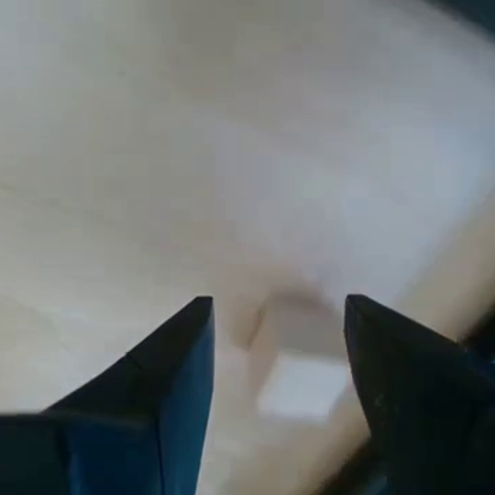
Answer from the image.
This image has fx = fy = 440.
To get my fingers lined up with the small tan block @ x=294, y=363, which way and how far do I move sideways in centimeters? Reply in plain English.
Centering the tool tip on the small tan block @ x=294, y=363 calls for a sideways translation of 1.0 cm right.
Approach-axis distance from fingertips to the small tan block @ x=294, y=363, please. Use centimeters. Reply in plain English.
Ignoring sideways offset, the small tan block @ x=294, y=363 is ahead of the fingertips along the gripper's axis by 3.3 cm.
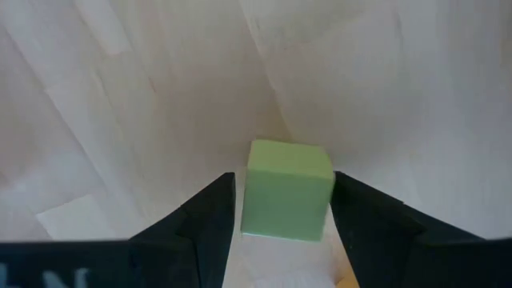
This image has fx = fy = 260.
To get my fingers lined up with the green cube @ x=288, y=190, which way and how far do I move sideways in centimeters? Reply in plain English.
Centering the tool tip on the green cube @ x=288, y=190 calls for a sideways translation of 0.2 cm right.
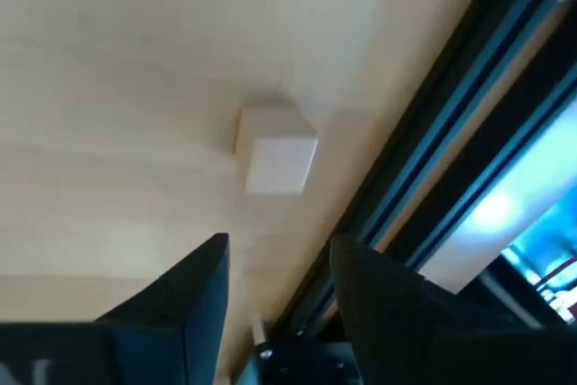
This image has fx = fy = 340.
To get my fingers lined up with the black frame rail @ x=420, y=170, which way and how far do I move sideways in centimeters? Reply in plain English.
Centering the tool tip on the black frame rail @ x=420, y=170 calls for a sideways translation of 8.4 cm right.
